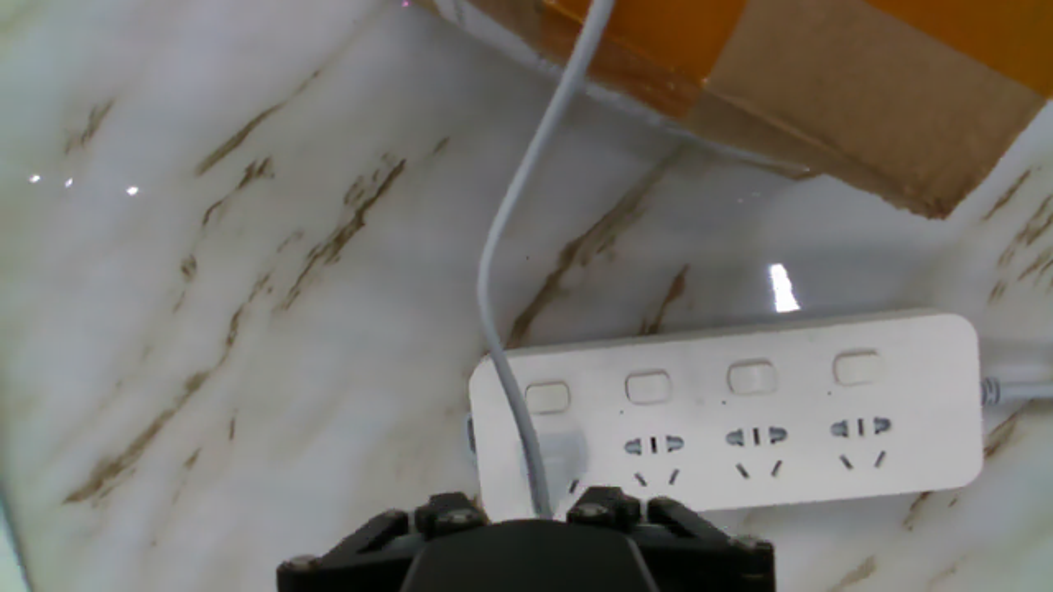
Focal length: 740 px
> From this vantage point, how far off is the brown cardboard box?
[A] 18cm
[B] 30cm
[A]
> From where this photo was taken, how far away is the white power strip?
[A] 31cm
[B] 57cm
[A]
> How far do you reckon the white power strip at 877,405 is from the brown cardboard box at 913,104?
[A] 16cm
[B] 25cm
[A]
